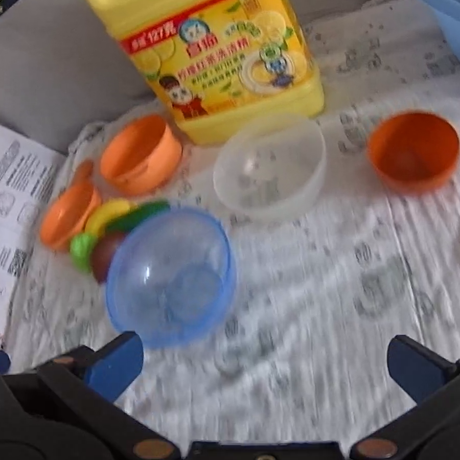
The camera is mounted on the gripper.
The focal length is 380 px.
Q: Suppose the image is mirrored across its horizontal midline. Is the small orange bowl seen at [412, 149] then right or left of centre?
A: Right
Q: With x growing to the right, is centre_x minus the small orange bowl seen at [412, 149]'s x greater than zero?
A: No
